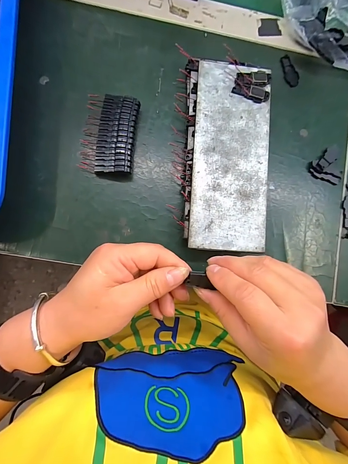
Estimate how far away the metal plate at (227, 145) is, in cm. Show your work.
Edges: (229, 63), (223, 251)
True size ≈ 19.4 cm
Size in pixels = √((229 − 223)² + (251 − 63)²) = 188 px
Focal length ≈ 230 px
Depth = focal length × true size / size in pixels = 230 × 19.4 / 188 = 23.7 cm
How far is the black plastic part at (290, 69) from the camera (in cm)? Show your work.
Edges: (280, 57), (297, 86)
True size ≈ 4.0 cm
Size in pixels = √((297 − 280)² + (86 − 57)²) = 34 px
Depth = focal length × true size / size in pixels = 230 × 4.0 / 34 = 27.1 cm
